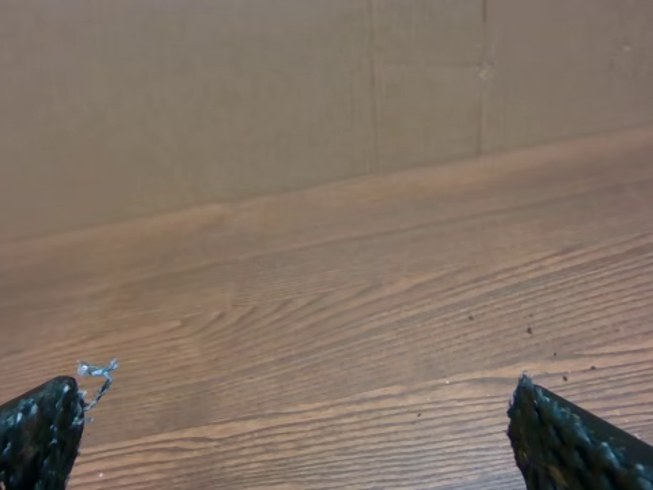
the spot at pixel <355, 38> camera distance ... 538 millimeters
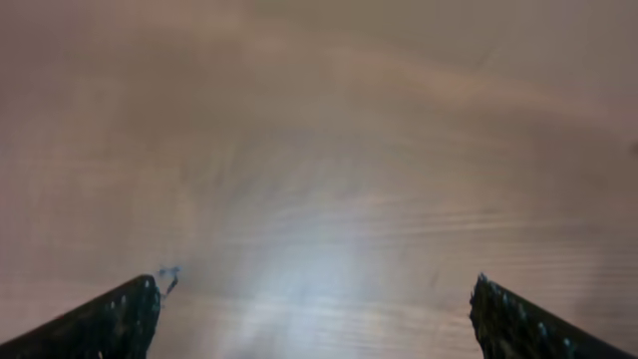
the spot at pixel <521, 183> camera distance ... 427 millimeters
